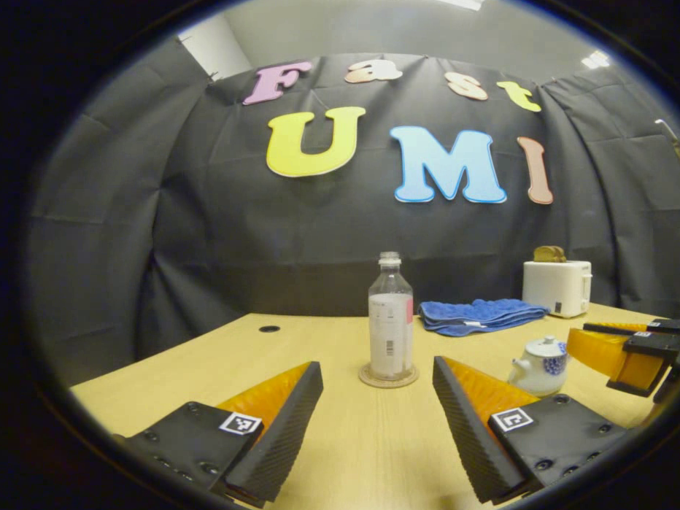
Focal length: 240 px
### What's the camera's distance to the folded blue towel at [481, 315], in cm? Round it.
50 cm.

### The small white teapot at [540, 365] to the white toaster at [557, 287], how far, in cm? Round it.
46 cm.

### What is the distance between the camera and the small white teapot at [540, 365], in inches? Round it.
6 in.

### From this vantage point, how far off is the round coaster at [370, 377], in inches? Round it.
12 in.

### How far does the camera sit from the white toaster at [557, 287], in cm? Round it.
43 cm.

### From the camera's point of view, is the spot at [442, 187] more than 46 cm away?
Yes.

